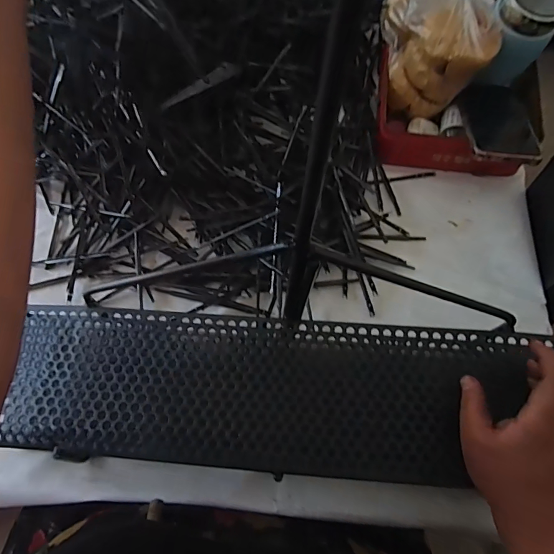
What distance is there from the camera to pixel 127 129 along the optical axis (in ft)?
1.619

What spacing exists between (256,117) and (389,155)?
0.192 m

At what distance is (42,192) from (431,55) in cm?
53.4

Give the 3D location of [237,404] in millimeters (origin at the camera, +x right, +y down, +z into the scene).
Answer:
(-39, 120, 365)

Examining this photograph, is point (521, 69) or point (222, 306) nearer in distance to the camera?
point (222, 306)

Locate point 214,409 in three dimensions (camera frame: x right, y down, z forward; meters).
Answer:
(-0.059, 0.125, 0.361)

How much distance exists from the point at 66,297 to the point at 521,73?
2.172 ft

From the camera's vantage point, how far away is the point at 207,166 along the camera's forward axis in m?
0.519

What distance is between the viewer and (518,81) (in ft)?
1.900

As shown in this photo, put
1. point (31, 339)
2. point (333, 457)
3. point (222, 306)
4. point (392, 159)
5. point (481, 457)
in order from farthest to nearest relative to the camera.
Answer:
1. point (392, 159)
2. point (222, 306)
3. point (31, 339)
4. point (333, 457)
5. point (481, 457)

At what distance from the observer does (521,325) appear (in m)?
0.491

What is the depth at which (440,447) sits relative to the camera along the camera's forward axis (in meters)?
0.354

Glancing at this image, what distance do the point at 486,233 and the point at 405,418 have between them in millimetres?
288

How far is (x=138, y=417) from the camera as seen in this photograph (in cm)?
35.7

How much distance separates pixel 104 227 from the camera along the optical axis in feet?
1.657

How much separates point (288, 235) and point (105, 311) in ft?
0.759

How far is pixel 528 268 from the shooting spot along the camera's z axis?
516 millimetres

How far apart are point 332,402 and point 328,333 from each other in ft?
0.216

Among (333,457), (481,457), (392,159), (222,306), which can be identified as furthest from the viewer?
(392,159)

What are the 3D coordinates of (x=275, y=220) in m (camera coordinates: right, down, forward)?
(-0.005, -0.066, 0.489)

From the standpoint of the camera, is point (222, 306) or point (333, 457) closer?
point (333, 457)

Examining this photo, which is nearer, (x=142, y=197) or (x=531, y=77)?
(x=142, y=197)

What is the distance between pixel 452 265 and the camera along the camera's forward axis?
50.6 cm
